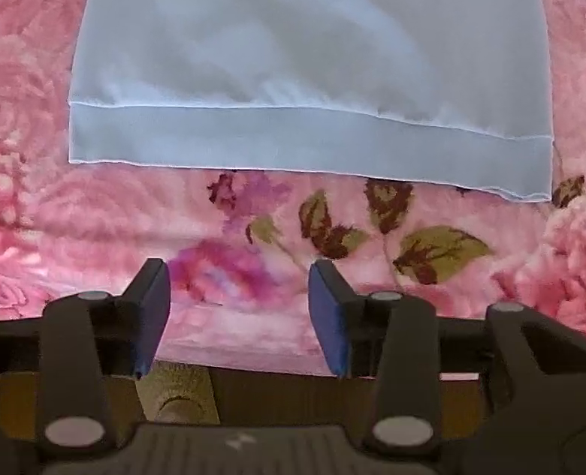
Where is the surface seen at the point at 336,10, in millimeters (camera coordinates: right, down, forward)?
(43, -211, 498)

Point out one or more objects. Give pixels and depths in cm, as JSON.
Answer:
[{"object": "sweatshirt", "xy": [311, 17], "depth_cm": 49.2}]

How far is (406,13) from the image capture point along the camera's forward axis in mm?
504

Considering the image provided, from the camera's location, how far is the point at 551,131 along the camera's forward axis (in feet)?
1.53

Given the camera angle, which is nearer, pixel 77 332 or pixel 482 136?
pixel 77 332

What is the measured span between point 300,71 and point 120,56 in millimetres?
160

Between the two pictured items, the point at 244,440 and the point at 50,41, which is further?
the point at 50,41

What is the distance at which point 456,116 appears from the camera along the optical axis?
0.47m

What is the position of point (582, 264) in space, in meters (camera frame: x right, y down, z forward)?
(0.257, 0.033, 0.454)

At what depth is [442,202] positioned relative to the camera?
459mm

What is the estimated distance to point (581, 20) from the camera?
0.53 meters

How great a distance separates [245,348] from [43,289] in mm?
179

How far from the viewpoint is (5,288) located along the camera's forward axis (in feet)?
1.48

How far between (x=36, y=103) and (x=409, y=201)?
0.34 m

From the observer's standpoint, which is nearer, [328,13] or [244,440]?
[244,440]

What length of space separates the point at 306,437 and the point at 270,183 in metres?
0.39

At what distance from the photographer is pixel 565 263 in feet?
1.49

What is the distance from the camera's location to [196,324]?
0.46 m
